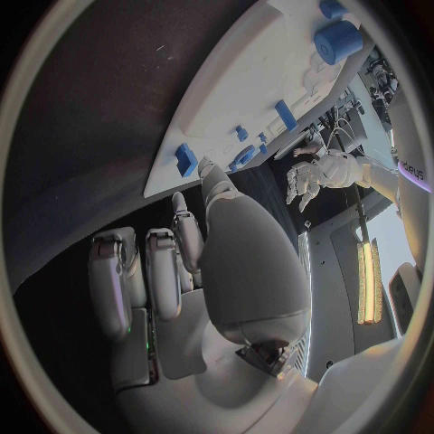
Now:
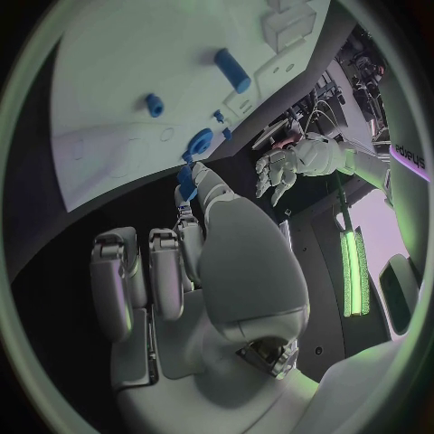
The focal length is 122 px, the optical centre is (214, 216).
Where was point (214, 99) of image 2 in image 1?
[263, 125]
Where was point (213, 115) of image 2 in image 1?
[258, 135]
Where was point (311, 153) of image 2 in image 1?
[332, 168]
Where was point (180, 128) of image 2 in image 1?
[237, 145]
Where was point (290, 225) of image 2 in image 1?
[309, 237]
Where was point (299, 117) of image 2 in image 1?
[320, 128]
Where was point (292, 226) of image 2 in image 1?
[311, 238]
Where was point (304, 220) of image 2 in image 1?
[323, 232]
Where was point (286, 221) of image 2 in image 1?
[305, 232]
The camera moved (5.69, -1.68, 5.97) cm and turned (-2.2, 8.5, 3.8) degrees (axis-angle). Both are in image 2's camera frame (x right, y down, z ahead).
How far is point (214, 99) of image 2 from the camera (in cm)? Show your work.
Match in image 1: (263, 125)
Lens distortion: too large to triangulate
Depth: about 15.1 cm
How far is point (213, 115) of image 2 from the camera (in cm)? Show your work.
Match in image 1: (258, 135)
Lens distortion: too large to triangulate
Depth: about 19.3 cm
